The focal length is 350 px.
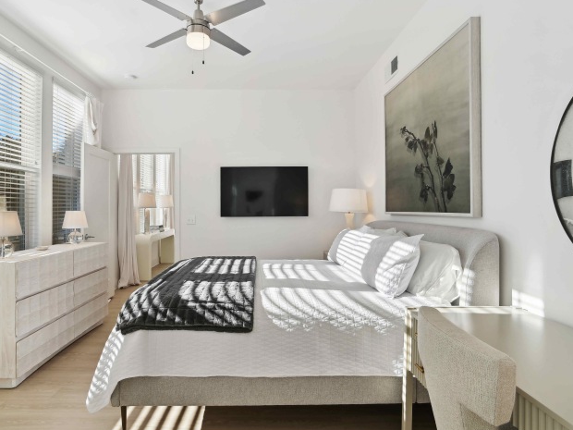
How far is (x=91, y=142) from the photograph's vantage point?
13.9 feet

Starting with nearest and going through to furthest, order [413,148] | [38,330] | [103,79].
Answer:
[38,330], [413,148], [103,79]

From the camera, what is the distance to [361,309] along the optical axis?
1.98 metres

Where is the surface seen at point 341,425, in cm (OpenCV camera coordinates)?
(31, 121, 202)

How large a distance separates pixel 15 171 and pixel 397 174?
361 cm

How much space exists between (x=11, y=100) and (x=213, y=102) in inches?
93.9

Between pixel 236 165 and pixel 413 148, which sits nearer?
pixel 413 148

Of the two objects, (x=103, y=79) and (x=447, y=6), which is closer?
(x=447, y=6)

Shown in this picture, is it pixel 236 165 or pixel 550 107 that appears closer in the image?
pixel 550 107

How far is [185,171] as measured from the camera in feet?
15.7

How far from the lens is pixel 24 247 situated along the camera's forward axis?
3.21m

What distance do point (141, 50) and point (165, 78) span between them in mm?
795

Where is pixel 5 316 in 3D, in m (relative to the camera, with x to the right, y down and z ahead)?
(-1.96, 0.71, 2.30)

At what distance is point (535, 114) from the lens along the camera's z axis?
1.82 meters

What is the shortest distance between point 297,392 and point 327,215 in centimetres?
322

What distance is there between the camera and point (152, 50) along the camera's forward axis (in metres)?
3.53

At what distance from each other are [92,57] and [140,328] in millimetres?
3291

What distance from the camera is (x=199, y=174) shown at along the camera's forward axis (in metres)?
4.80

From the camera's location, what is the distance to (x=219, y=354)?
72.1 inches

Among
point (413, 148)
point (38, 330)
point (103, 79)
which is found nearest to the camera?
point (38, 330)

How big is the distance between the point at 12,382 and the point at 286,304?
2.04 meters

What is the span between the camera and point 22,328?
2.39 m

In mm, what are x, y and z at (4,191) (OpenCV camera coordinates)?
(-2514, -205, 2931)
